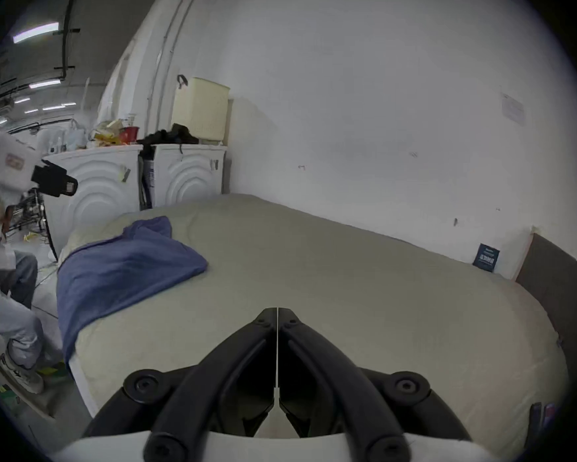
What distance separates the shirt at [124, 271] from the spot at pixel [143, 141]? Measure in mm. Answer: Approx. 939 mm.
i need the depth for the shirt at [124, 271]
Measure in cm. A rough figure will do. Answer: Approx. 33 cm.
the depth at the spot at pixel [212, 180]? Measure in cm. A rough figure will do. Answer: Approx. 125 cm.
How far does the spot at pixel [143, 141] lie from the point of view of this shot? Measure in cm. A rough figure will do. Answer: Approx. 82 cm.
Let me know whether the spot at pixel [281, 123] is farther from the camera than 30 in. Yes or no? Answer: Yes.
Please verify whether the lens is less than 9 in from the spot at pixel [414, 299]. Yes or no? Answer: No.
